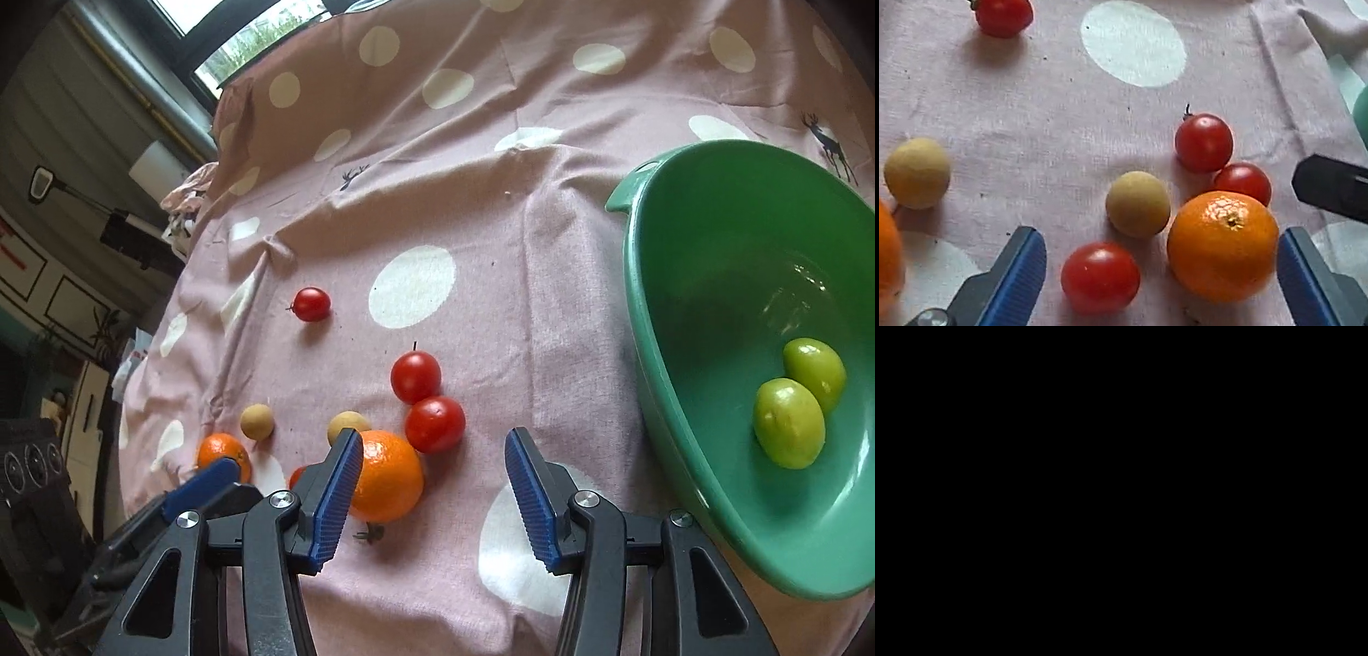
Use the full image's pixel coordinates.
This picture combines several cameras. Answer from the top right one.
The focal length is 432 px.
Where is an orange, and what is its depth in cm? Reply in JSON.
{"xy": [1223, 247], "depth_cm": 15.0}
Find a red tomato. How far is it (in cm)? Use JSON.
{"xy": [1100, 277], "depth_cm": 13.9}
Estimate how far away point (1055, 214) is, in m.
0.17
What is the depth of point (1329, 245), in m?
0.21
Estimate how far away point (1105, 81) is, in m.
0.23
